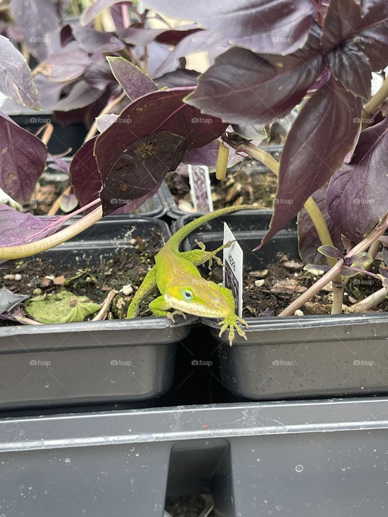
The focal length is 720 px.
Q1. ok so the plant label tag at 233,269 and the green-edged purple leaf at 314,150, which one is further away from the camera in this shot
A1. The plant label tag.

Q2. How far are the plant stem at 310,210 and the green-edged purple leaf at 314,150 from each other, in cm?
A2. Roughly 6.6 centimeters.

Q3. Which is nearer to us in this shot, the green anole lizard or pixel 58,263?
A3. The green anole lizard.

Q4. How much distance separates the camera from the plant stem at 310,210, in cm?
A4. Roughly 39.0 centimeters.

Q5. Checking: how far is the plant label tag at 233,269 from the green anole lizard at 188,281, in cm?
A5. Roughly 2.9 centimeters.

Q6. How much distance separates the camera from pixel 274,380, in cm?
A6. Roughly 40.1 centimeters.

Q7. Pixel 58,263 to pixel 349,209, how far, in cm?
A7. Roughly 21.7 centimeters.

